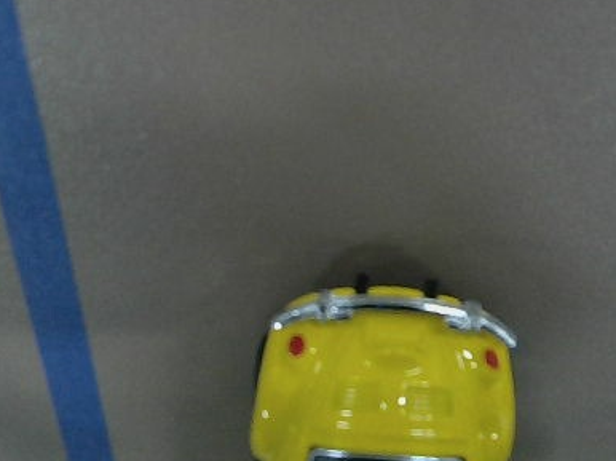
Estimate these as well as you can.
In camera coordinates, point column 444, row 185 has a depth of 125 mm.
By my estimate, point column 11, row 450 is 168 mm from the camera.
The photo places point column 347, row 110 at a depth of 119 mm.
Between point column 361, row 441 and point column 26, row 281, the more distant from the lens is point column 26, row 281.
